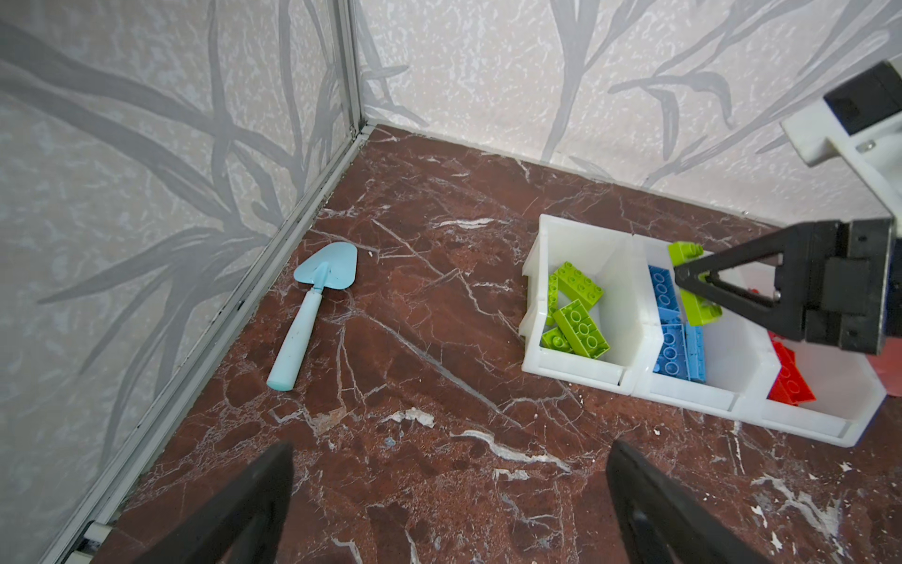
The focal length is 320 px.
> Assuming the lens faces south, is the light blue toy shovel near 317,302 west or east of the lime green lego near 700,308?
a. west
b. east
b
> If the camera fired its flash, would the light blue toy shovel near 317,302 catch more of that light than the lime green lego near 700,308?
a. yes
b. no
b
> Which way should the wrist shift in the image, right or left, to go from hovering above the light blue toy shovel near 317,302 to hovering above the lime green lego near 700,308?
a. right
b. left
a
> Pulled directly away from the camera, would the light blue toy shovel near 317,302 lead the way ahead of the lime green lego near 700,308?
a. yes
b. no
a
